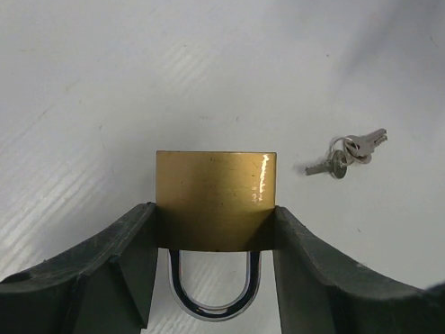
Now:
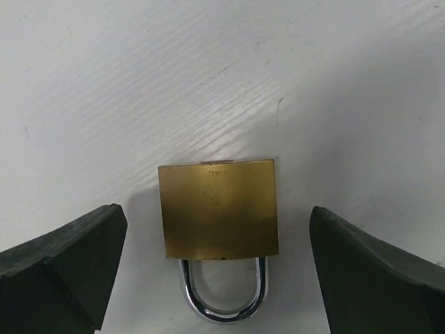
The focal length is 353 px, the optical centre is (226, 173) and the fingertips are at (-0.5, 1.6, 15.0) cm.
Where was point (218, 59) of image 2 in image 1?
[36, 107]
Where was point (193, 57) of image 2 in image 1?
[12, 108]
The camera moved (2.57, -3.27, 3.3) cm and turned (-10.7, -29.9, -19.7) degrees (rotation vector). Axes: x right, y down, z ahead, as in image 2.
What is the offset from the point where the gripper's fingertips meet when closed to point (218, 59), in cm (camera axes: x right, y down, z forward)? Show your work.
In image 1: (36, 107)
Lens distortion: small
Corrected for the turn = (36, 107) rotated by (10.7, 29.9, 19.7) degrees = (270, 19)
Parallax in x = 270 - 218 = 52 px
Pixels from centre = 270 - 226 = 44 px
Depth = (focal length * move right - pixels from centre * move ahead) / parallax = (353 * 2.57 - 44 * 3.3) / 52 = (907.21 - 145.2) / 52 = 762.01 / 52 = 14.7 cm
Right of the camera = (x - centre x) * depth / focal length = (218 - 226) * 14.7 / 353 = -0.3 cm
Down from the camera = (y - centre y) * depth / focal length = (59 - 173) * 14.7 / 353 = -4.7 cm
From the fingertips = (right, down, depth) - fingertips = (-0.3, -4.7, 14.7) - (-0.5, 1.6, 15.0) = (0.2, -6.3, -0.3) cm
Between the fingers? no
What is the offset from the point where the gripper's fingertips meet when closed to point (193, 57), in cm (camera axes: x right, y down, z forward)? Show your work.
In image 1: (12, 108)
Lens distortion: small
Corrected for the turn = (12, 108) rotated by (10.7, 29.9, 19.7) degrees = (250, 16)
Parallax in x = 250 - 193 = 57 px
Pixels from centre = 250 - 226 = 24 px
Depth = (focal length * move right - pixels from centre * move ahead) / parallax = (353 * 2.57 - 24 * 3.3) / 57 = (907.21 - 79.2) / 57 = 828.01 / 57 = 14.5 cm
Right of the camera = (x - centre x) * depth / focal length = (193 - 226) * 14.5 / 353 = -1.4 cm
Down from the camera = (y - centre y) * depth / focal length = (57 - 173) * 14.5 / 353 = -4.8 cm
From the fingertips = (right, down, depth) - fingertips = (-1.4, -4.8, 14.5) - (-0.5, 1.6, 15.0) = (-0.9, -6.4, -0.5) cm
Between the fingers? no
